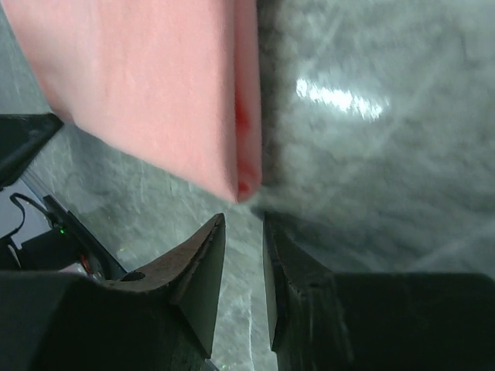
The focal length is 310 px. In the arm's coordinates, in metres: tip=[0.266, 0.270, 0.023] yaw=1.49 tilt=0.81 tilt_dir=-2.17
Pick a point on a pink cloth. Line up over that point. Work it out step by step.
Pink cloth: at (157, 76)
Where the gripper would land: (256, 213)
Error right in the picture ≈ -0.037 m
Error up in the picture ≈ 0.065 m
Picture right, in the arm's axes = (cos(yaw), sin(yaw)) = (cos(1.49), sin(1.49)) = (0.081, 0.997)
Picture up, in the arm's axes = (-sin(yaw), cos(yaw)) = (-0.997, 0.081)
Move = error right × picture right + error up × picture up = -0.037 × (0.081, 0.997) + 0.065 × (-0.997, 0.081) = (-0.068, -0.032) m
Goal = tip + move = (0.266, 0.270) + (-0.068, -0.032) = (0.198, 0.238) m
Distance to move = √((-0.068)² + (-0.032)²) = 0.075 m
Lined up before the move (within 0.02 m)? 0.075 ≥ 0.02, so no
